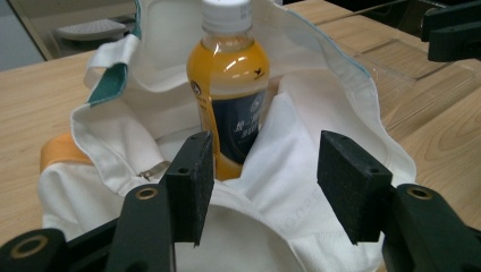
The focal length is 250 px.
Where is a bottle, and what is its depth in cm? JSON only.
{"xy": [227, 62], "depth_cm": 15.7}
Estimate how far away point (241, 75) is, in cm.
16.0
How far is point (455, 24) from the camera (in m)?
0.20
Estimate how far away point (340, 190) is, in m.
0.08
